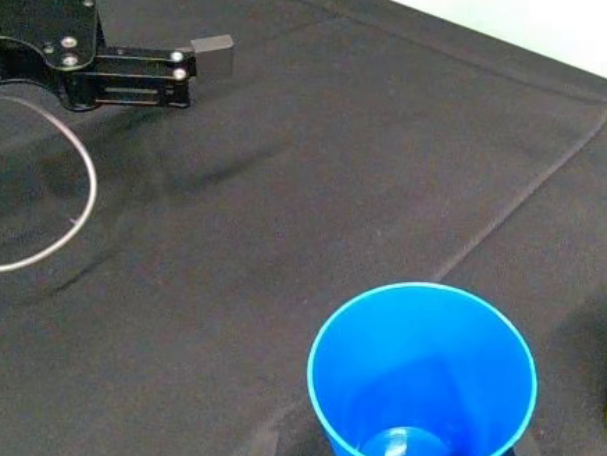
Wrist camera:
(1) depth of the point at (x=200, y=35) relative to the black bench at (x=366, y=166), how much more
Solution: around 6.2 inches
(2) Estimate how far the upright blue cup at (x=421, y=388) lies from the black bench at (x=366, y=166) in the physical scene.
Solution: around 7.2 inches
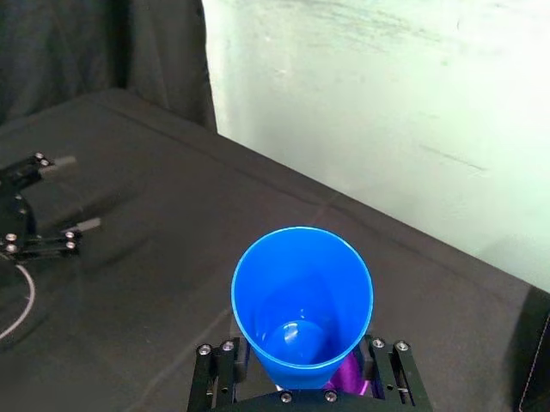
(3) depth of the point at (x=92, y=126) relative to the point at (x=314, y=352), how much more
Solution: around 17.4 inches
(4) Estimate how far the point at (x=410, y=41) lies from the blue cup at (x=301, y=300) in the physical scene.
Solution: around 21.5 inches
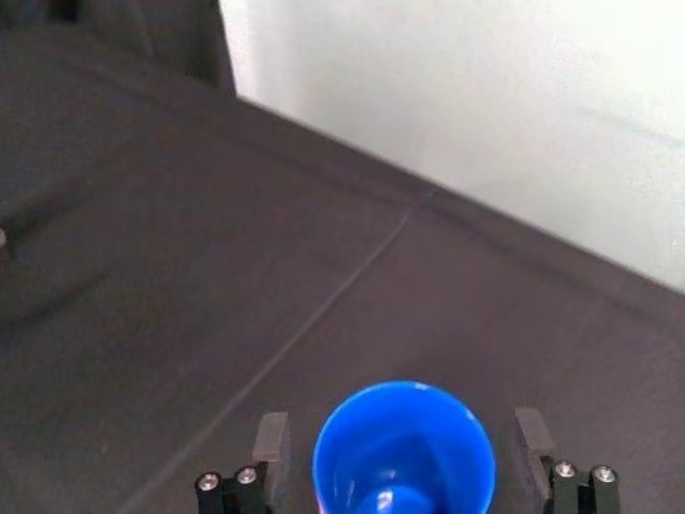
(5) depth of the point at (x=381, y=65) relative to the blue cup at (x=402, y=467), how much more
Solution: around 20.8 inches
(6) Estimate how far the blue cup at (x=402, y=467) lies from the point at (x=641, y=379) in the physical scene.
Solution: around 6.9 inches
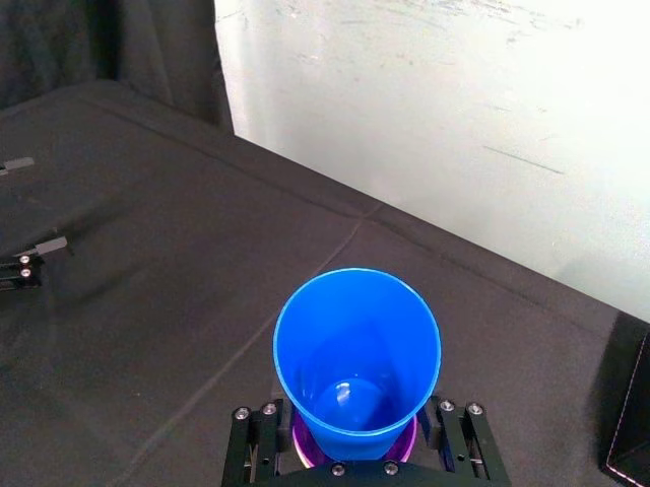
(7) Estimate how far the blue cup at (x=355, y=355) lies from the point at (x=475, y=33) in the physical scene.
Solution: around 20.8 inches
